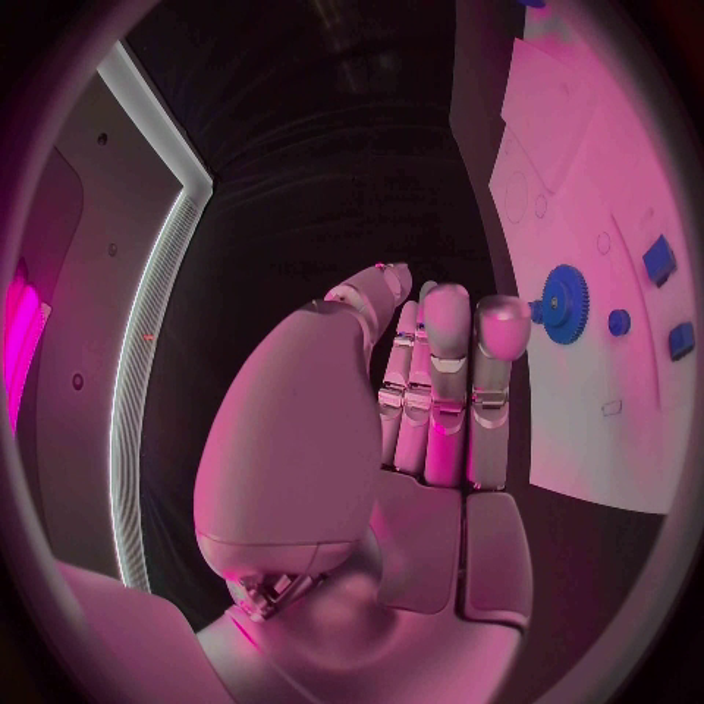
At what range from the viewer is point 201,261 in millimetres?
1019

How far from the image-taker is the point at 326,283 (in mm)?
757

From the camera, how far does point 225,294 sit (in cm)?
89.9

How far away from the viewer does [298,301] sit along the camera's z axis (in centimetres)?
77.3

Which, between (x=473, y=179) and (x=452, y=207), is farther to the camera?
(x=452, y=207)

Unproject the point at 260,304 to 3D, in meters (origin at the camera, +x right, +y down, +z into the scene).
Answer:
(-0.424, -0.175, 0.823)

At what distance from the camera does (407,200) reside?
0.741 m

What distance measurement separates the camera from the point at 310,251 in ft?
2.649

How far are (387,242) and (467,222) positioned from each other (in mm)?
343

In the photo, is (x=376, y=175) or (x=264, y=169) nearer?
(x=376, y=175)

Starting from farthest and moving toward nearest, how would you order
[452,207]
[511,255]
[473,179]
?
[452,207], [473,179], [511,255]

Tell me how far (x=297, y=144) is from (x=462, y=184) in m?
0.993

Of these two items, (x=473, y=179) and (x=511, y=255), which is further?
(x=473, y=179)

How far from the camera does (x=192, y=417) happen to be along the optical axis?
0.818 m

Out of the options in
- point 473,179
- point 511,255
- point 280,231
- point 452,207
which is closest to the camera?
point 511,255

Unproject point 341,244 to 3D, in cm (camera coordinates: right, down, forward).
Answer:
(-5.8, -36.1, 77.7)

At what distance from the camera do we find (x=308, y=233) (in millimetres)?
828

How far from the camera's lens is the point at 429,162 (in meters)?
0.743

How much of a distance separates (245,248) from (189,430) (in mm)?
840

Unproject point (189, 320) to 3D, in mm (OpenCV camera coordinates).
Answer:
(-990, -157, 944)

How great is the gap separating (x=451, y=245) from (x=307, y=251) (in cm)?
59.4

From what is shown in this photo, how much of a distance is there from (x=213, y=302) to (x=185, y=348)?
0.962 ft

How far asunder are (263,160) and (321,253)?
92.7 cm
